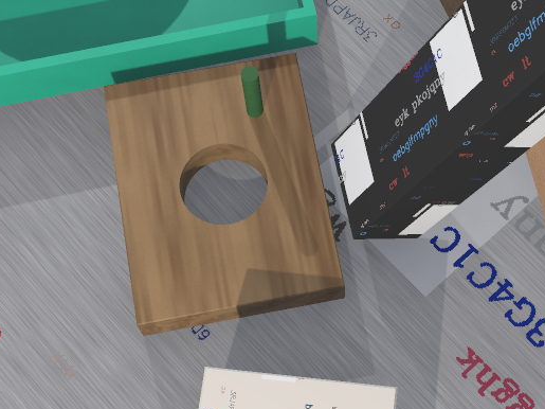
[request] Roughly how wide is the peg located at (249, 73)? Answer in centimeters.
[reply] ~0.7cm
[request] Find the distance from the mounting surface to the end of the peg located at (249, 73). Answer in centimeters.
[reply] ~3.1cm
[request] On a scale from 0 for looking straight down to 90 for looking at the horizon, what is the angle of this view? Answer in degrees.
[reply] ~23°
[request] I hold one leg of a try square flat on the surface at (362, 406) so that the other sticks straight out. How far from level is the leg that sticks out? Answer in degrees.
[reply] ~90°
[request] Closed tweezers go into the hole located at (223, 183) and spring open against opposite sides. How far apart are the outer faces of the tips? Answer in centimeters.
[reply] ~3.7cm
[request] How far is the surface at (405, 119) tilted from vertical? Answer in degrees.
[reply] ~27°
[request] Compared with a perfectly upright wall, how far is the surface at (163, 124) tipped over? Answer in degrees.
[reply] ~90°
